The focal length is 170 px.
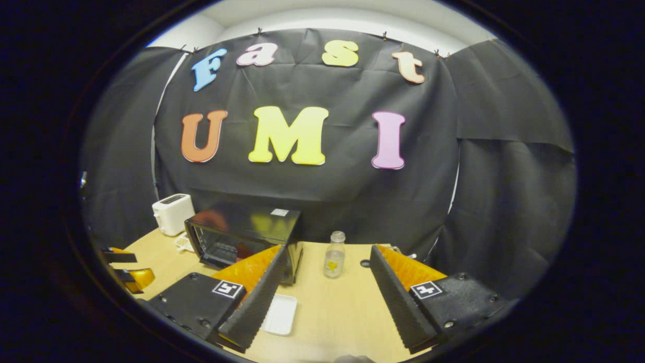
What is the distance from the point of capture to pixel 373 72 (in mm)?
628

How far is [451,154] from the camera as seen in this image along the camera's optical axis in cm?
66.2

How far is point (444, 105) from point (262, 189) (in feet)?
3.480

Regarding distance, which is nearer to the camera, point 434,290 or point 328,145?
point 434,290

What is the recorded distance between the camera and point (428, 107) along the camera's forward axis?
0.640 meters

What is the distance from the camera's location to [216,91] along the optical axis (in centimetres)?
60.0

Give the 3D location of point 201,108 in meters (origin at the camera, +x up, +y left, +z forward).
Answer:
(0.425, 0.617, 0.600)

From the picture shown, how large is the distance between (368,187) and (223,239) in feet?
2.116

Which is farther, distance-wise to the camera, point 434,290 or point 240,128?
point 240,128

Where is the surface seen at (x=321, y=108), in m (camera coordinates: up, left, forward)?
(0.366, 0.006, 0.676)

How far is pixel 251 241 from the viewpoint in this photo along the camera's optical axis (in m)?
0.362

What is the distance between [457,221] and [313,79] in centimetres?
105.4

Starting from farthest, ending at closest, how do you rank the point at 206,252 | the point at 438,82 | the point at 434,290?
1. the point at 438,82
2. the point at 206,252
3. the point at 434,290

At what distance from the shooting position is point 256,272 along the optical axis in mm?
94

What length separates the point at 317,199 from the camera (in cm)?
72.4

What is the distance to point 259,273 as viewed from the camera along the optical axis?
9.3 centimetres

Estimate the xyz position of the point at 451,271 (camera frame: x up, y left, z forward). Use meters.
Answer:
(-0.508, -0.649, 0.522)

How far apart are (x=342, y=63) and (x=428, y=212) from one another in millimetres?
958

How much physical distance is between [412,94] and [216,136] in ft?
3.224

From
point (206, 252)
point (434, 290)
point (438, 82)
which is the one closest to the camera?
point (434, 290)

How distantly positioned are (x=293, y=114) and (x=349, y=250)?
27.71 inches

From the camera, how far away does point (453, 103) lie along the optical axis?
60.3 centimetres
